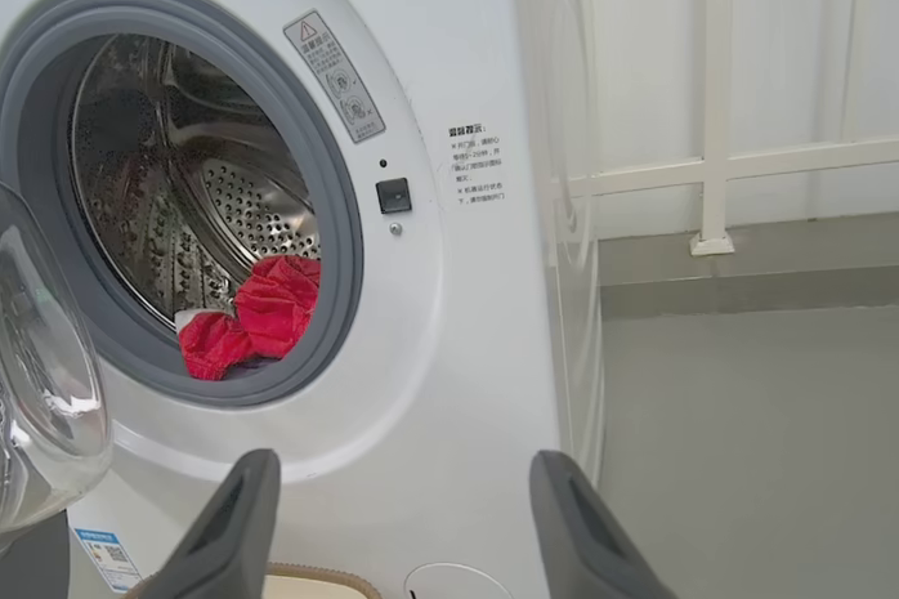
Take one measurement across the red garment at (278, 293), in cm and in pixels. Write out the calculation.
True size ≈ 9.5 cm
Edge pixels: (255, 351), (293, 257)
Size in the image = √((293 − 255)² + (351 − 257)²) = 101 px
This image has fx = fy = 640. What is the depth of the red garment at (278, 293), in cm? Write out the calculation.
Distance = focal length × true size ÷ size in the image = 640 × 9.5 ÷ 101 = 60.2 cm
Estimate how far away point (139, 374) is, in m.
0.578
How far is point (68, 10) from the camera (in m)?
0.414
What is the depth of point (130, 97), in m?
0.660
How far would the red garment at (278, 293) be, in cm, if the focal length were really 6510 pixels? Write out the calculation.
Distance = focal length × true size ÷ size in the image = 6510 × 9.5 ÷ 101 = 612.3 cm
